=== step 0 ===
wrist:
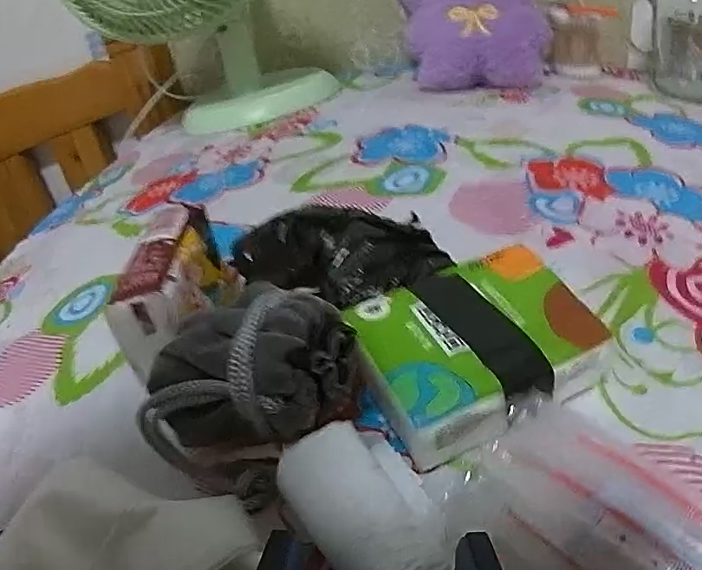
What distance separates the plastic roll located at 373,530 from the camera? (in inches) Around 5 in.
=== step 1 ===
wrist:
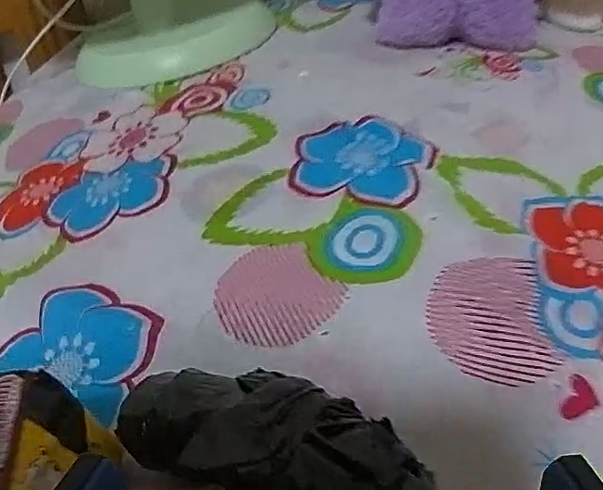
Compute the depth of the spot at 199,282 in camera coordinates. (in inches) Around 9 in.
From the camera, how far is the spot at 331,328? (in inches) Around 8 in.
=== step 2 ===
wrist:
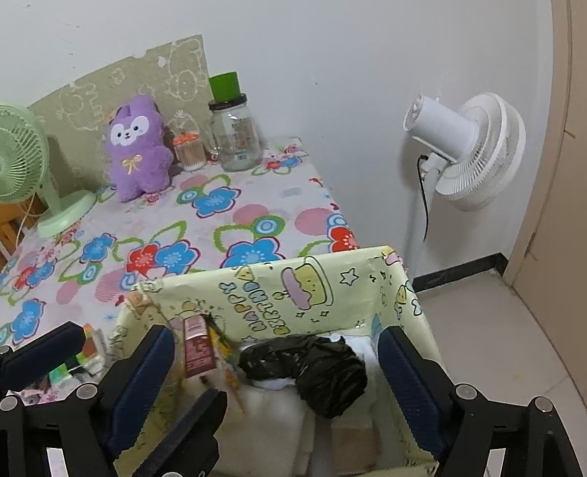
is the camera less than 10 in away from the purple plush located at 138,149 No.
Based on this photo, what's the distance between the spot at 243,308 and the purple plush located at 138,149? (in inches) Around 18 in.
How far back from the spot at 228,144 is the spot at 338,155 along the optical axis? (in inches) Around 8 in.
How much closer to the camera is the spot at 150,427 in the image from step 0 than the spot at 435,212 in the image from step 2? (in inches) 30 in.
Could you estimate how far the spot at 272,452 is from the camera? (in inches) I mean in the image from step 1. Around 5 in.
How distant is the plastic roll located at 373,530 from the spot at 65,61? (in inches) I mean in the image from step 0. Around 31 in.
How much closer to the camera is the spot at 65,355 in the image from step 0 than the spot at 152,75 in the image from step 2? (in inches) 11 in.
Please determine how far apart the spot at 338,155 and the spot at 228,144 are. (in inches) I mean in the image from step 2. Around 12 in.
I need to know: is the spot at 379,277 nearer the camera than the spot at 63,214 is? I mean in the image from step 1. Yes.
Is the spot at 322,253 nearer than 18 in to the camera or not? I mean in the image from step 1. Yes.
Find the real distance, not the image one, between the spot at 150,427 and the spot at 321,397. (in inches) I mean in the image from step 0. Around 2 in.
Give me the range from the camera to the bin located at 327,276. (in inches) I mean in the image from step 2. Around 8 in.
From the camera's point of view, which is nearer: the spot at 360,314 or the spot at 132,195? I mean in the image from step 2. The spot at 360,314.
